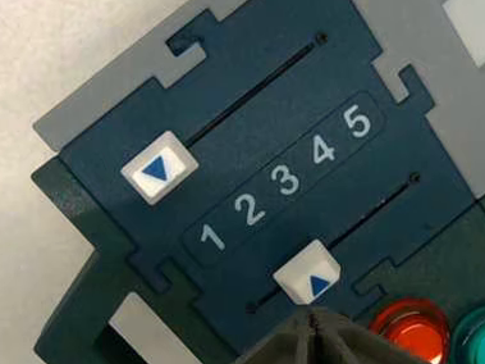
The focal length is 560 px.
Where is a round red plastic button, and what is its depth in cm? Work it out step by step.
Position in the image: (412, 332)
Edge pixels: (384, 306), (448, 344)
Span in the image = sqrt((448 - 384)^2 + (344 - 306)^2) = 74 px
True span ≈ 2.6 cm
Depth = focal length * true span / span in the image = 560 * 2.6 / 74 = 19.7 cm
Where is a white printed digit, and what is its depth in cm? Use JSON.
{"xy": [250, 210], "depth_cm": 17.8}
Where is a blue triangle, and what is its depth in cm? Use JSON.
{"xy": [320, 286], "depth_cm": 17.9}
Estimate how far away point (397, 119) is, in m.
0.182
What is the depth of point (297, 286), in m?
0.178
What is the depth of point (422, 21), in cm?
17.7
